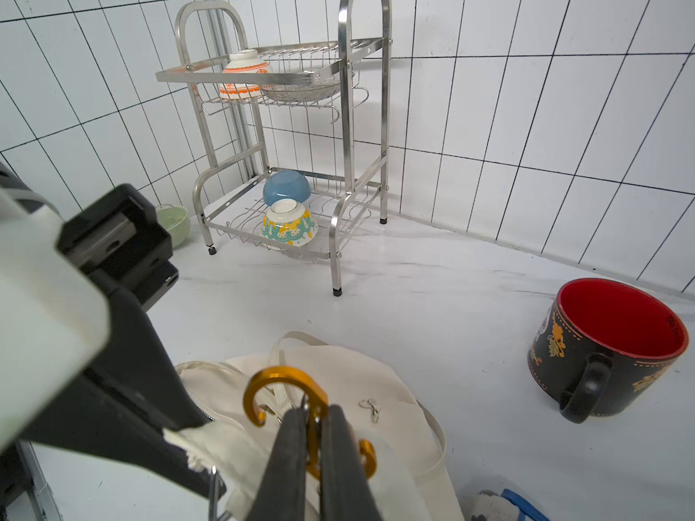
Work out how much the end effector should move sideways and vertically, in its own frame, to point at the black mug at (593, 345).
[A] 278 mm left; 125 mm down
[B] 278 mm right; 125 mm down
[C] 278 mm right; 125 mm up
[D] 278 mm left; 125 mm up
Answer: [B]
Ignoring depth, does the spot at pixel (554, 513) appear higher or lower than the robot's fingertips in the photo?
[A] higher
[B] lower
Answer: [B]
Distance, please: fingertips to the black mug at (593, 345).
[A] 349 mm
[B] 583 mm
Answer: [A]
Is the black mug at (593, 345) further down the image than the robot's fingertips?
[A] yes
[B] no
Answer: [B]
